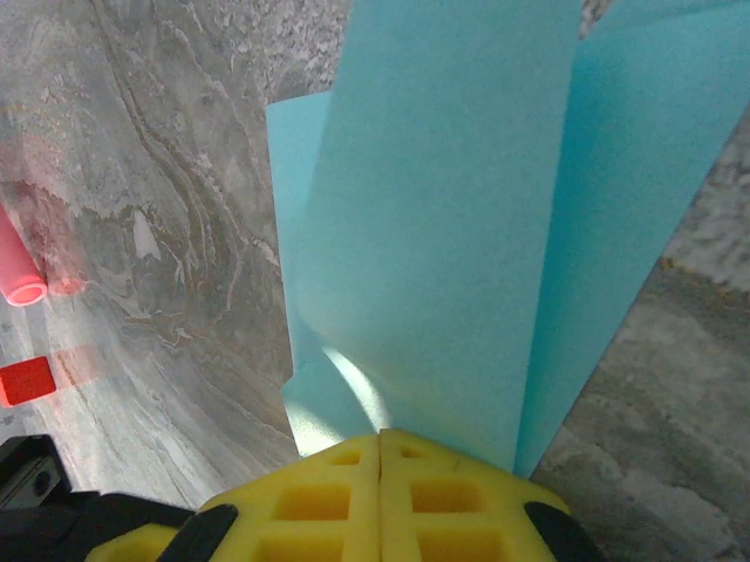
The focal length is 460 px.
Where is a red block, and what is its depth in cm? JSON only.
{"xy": [26, 381], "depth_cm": 34.3}
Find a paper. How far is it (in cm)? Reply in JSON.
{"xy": [445, 211], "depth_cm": 7.1}
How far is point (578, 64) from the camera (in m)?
0.06
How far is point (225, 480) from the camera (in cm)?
16.0
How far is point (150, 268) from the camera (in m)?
0.16
